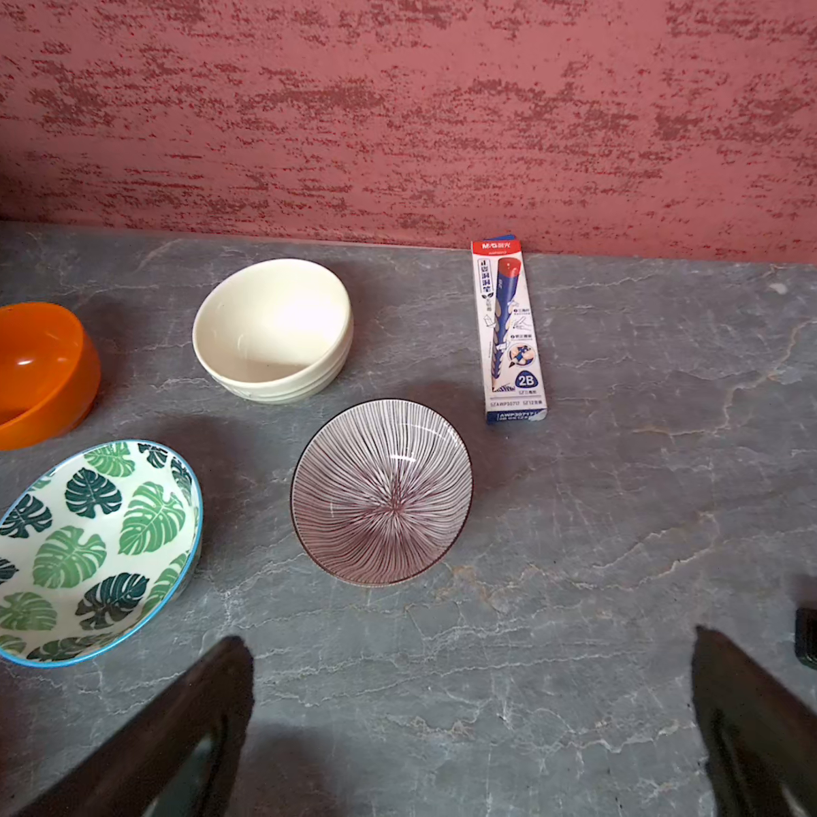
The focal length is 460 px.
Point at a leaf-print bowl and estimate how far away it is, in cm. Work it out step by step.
Pixel: (92, 549)
Edges: (36, 481), (140, 626)
Span in pixels = √((140 - 36)² + (626 - 481)²) = 178 px
Physical span ≈ 10.8 cm
Distance from the camera = focal length · physical span / span in pixels = 460 · 10.8 / 178 = 27.9 cm
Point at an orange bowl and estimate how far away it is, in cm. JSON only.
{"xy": [6, 381], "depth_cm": 36.6}
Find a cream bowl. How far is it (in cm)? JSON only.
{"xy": [274, 318], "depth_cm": 38.5}
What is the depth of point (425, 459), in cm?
33.0
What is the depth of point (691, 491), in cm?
34.1
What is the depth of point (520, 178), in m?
0.428
